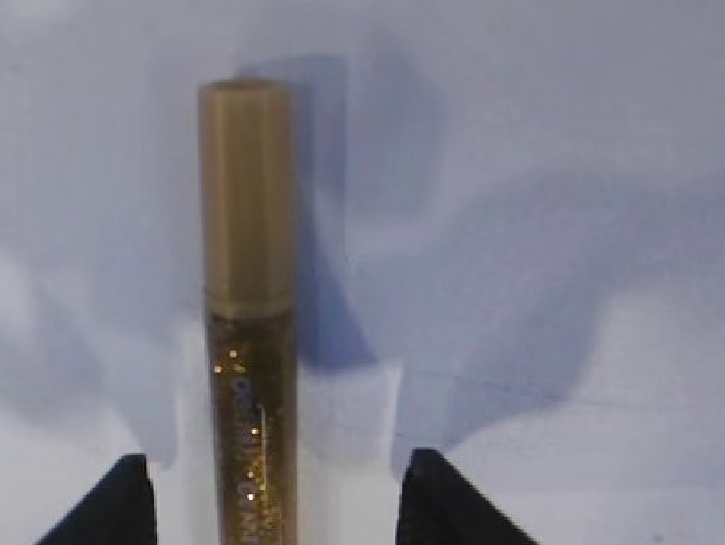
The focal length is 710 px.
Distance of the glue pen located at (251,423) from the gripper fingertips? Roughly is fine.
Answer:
~1 cm.
